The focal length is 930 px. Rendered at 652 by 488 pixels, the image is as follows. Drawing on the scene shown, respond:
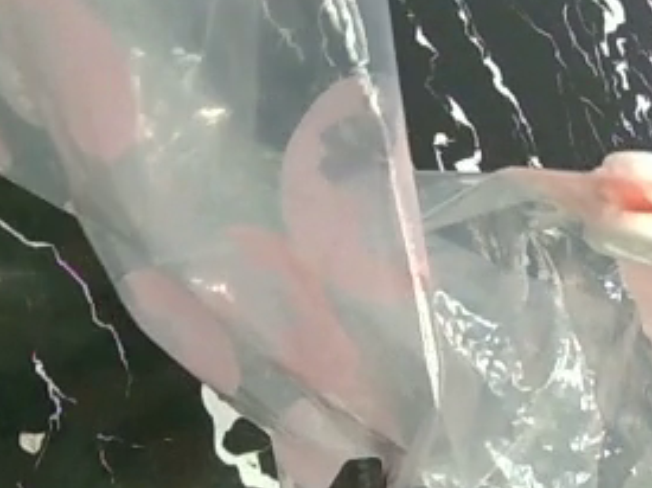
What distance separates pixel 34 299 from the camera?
0.247 metres

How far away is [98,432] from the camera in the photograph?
0.241 metres

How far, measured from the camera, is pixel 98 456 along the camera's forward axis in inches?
9.38

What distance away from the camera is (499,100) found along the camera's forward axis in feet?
1.343

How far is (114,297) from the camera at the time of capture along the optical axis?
261mm

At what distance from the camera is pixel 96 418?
24.3 centimetres

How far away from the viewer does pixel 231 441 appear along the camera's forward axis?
26.2 cm

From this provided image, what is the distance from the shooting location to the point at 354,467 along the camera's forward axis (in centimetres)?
14.0

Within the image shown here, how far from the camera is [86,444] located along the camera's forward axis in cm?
23.8
